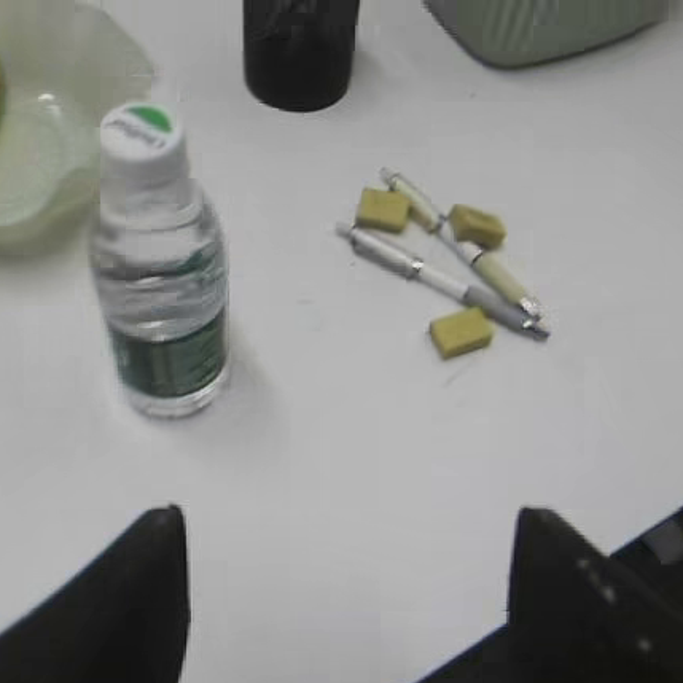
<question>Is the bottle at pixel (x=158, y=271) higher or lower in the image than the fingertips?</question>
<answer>higher</answer>
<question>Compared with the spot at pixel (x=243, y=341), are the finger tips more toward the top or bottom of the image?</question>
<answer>bottom</answer>
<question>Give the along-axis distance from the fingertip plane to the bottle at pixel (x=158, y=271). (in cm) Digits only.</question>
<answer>20.7</answer>
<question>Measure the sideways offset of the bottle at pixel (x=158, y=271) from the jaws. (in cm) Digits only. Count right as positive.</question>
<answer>-7.3</answer>
